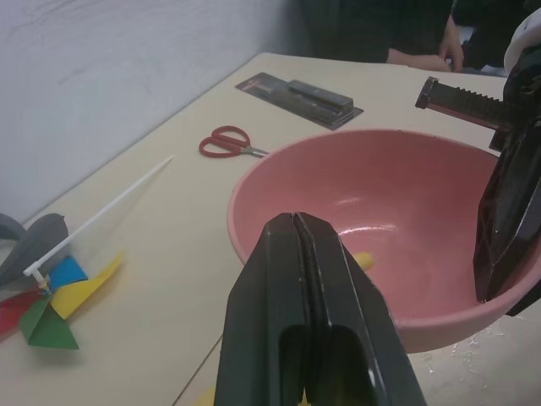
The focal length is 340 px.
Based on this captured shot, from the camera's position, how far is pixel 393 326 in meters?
0.061

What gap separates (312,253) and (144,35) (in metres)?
0.670

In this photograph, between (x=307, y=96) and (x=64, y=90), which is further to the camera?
(x=307, y=96)

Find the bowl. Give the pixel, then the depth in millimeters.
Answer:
(372, 190), 220 millimeters

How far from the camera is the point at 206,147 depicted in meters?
0.602

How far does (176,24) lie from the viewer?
0.658 m

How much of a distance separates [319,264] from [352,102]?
61.9 centimetres

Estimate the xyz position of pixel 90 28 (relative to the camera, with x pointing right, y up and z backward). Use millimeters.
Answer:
(-280, 282, -531)

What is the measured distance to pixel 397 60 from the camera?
2.978 ft

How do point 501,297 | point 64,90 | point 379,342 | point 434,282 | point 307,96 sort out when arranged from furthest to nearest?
1. point 307,96
2. point 64,90
3. point 434,282
4. point 501,297
5. point 379,342

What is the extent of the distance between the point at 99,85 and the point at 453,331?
0.627 m

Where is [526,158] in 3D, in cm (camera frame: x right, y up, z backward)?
(10.7, 1.9, -13.5)

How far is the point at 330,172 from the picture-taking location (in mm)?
217

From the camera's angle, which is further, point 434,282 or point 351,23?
point 351,23

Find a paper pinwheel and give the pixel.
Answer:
(50, 298)

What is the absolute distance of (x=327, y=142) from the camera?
213 mm

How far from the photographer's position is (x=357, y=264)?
0.233 ft

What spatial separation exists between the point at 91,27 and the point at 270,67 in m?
0.424

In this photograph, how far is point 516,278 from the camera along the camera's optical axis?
114 mm
